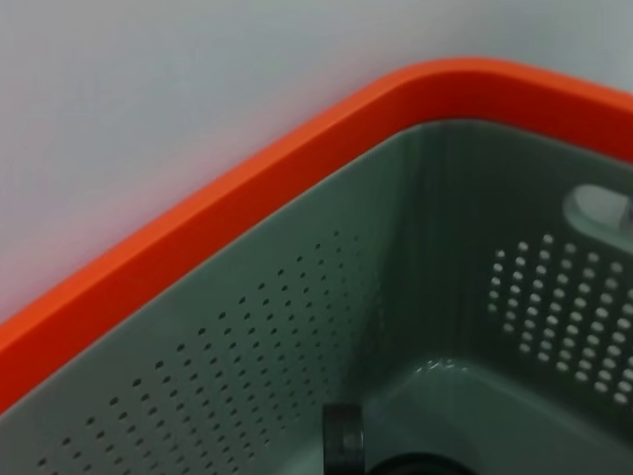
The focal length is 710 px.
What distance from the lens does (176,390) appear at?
10.95 inches

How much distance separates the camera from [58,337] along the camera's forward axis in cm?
22.6

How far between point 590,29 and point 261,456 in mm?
287

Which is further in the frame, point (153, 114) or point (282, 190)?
point (282, 190)

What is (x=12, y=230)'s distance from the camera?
202mm

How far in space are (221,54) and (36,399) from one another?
4.93 inches

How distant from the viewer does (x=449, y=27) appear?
0.990 ft

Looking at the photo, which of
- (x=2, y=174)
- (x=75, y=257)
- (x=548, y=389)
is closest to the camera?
(x=2, y=174)

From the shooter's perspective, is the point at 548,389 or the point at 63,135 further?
the point at 548,389

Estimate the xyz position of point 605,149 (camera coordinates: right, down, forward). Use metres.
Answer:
(0.107, -0.032, 0.265)

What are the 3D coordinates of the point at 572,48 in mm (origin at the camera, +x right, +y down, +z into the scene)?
(139, -103, 393)

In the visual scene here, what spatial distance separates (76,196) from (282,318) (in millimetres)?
115

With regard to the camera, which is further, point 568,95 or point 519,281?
point 519,281

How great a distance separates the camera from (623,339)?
0.315 metres

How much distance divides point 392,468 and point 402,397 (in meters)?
0.049

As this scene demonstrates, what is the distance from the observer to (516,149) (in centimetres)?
28.7

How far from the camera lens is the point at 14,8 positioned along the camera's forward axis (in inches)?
6.78

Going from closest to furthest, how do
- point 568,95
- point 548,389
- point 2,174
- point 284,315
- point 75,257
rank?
point 2,174, point 75,257, point 568,95, point 284,315, point 548,389

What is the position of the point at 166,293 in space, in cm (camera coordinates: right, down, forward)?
(-5.2, 2.0, 24.8)

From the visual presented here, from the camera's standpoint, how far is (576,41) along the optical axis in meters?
0.390

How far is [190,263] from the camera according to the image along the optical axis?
24.9 cm

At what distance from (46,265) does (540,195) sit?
0.192 m

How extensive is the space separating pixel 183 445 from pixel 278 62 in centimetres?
16.4
